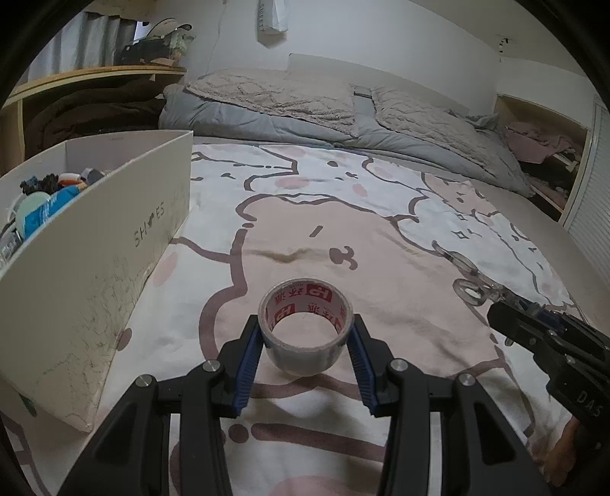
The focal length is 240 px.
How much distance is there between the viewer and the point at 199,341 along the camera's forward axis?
0.147 metres

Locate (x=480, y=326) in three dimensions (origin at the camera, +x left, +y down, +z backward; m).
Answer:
(-0.180, 0.065, -0.181)

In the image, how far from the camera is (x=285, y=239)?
0.260 m

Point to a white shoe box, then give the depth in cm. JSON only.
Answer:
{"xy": [114, 244], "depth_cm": 12.4}

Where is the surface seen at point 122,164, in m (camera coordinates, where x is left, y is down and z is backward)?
(0.260, -0.141, -0.242)

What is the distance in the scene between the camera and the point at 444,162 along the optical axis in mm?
812

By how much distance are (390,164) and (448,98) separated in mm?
1108

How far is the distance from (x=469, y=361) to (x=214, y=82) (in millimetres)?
1027

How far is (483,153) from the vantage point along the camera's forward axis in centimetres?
80.6

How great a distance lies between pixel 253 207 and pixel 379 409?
0.297 metres

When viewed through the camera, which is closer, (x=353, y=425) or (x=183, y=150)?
(x=353, y=425)

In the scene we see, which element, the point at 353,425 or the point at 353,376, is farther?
the point at 353,376

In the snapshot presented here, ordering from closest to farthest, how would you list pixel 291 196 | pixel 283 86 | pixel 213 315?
pixel 213 315, pixel 291 196, pixel 283 86

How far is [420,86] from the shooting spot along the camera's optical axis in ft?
3.077

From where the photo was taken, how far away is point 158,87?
0.565m

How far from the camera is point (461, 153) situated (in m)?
0.807

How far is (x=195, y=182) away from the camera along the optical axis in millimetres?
367

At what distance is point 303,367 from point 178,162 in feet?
0.787

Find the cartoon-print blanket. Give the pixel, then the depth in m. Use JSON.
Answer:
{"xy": [381, 214], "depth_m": 0.347}
